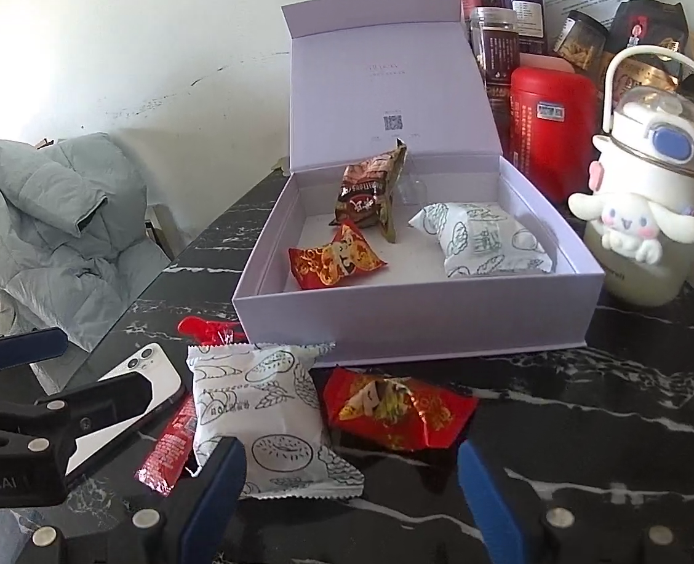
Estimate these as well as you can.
From where the camera stands, is the point at 213,486 or the point at 463,90 closer?
point at 213,486

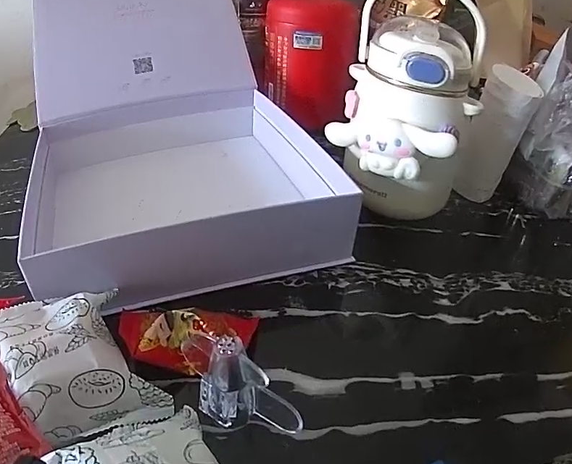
From where the camera stands, is the point at 85,425 or the point at 2,61 closer?
point at 85,425

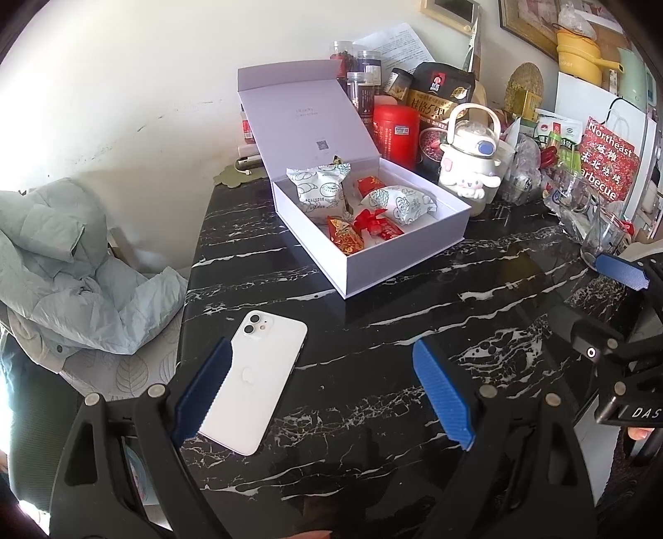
From where the camera stands, is the point at 422,343 or the point at 477,202 closer?
point at 422,343

